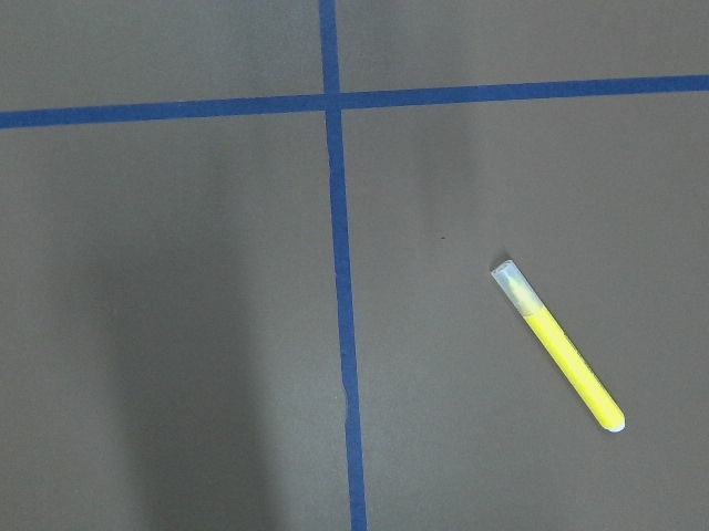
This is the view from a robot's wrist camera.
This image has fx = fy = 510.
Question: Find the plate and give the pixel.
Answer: I'd need a view that shows the plate, and this one doesn't.

Question: At which pixel can you see the yellow pen, and how far away, in centimetres?
Answer: [558, 345], 33.3 centimeters

Question: Find the depth of the spot at [362, 144]. (in centimetres)
Answer: I'd say 32.5 centimeters.

